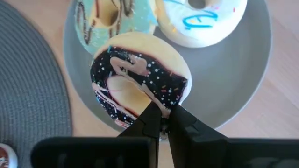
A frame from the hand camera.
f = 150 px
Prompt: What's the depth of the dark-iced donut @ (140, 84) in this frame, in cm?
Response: 9

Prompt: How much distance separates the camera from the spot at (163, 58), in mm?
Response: 87

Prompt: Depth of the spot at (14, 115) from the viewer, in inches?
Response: 7

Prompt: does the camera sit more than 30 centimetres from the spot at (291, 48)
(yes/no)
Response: no

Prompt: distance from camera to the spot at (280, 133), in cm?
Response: 15

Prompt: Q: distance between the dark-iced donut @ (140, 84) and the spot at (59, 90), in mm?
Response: 129

